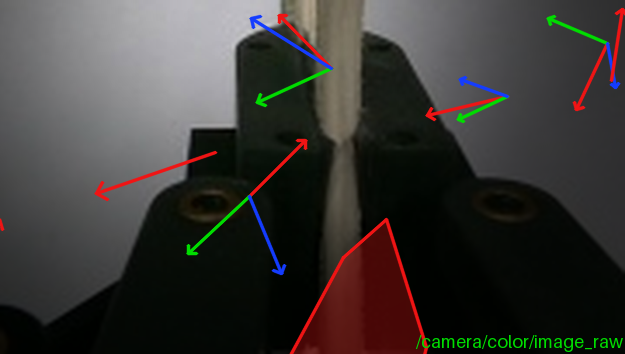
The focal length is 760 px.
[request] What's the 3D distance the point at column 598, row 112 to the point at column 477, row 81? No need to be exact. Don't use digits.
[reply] five centimetres
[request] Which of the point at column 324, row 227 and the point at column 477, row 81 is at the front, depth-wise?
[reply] the point at column 324, row 227
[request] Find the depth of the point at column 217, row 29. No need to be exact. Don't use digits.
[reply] thirty centimetres
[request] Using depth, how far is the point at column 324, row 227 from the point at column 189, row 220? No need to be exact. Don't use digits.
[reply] two centimetres
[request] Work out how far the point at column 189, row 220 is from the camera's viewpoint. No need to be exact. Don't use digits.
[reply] seven centimetres
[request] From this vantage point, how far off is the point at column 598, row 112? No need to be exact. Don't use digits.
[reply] thirty centimetres
